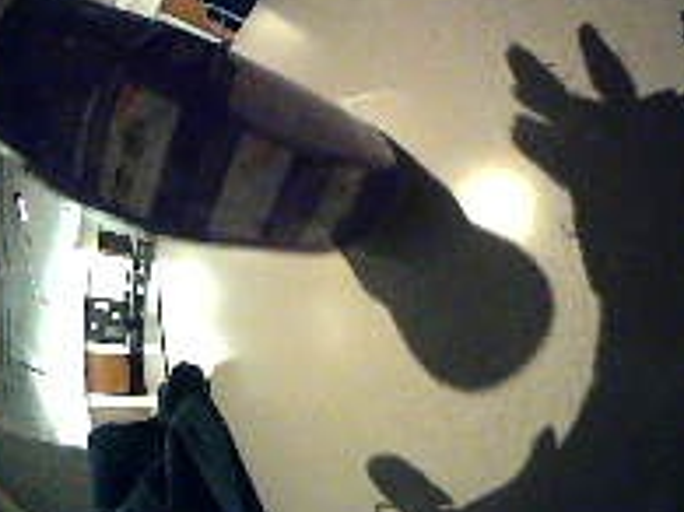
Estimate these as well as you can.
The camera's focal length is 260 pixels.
Input: Length of the straight line joining the spot at [433, 191] and the spot at [503, 275], in millimetres? No need to be exact. Tell me briefly.
Output: Roughly 39 mm in a straight line.
Input: Estimate depth: the spot at [380, 359]. I need it in millimetres. No need to be exact. Tell me briefly.
Output: 102 mm, roughly.
Input: Please give distance of the spot at [264, 306] from the spot at [380, 359]. I need it in millimetres. No need to be exact. Tell me briefly.
Output: Around 96 mm.
Input: Does the camera see the spot at [264, 306] at a greater distance than the spot at [601, 317]?
Output: Yes.
Input: Need depth of the spot at [433, 191] from the camera. I need it in millimetres. No need to be exact. Answer in a sentence.
Output: The camera is 89 mm from the spot at [433, 191].
Input: I want to know how far the spot at [454, 226] is from the camera. I need it in millimetres. No need to be exact. Tell me briefly.
Output: Estimated at 83 mm.
Input: What's the range from the camera to the spot at [503, 275], in millimetres? No need to be exact. Tell me briefly.
Output: Close to 70 mm.
Input: What distance is there between the spot at [345, 96] and the spot at [601, 317], in millimetres? No need to be exact. Tell me briefly.
Output: Around 150 mm, point to point.
